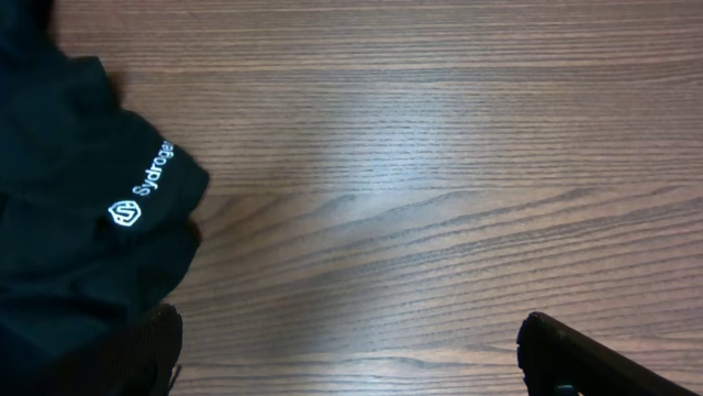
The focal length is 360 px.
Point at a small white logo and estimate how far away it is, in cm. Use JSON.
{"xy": [125, 210], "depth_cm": 21.4}
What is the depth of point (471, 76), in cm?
26.8
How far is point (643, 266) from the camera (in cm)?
28.2
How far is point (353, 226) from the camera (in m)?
0.265
